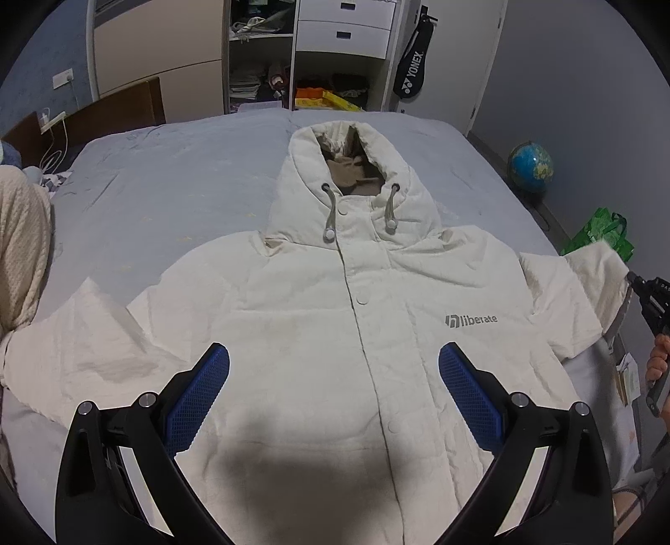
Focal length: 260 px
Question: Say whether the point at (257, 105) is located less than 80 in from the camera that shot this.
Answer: Yes

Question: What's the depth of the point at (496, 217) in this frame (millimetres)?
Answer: Approx. 497 mm

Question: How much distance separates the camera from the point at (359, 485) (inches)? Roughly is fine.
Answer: Approx. 7 in

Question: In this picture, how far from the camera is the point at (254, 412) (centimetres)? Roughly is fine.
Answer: Approx. 22 cm

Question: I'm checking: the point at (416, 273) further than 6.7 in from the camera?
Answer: Yes

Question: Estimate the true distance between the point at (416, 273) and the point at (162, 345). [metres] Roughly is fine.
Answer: Approx. 0.33 m

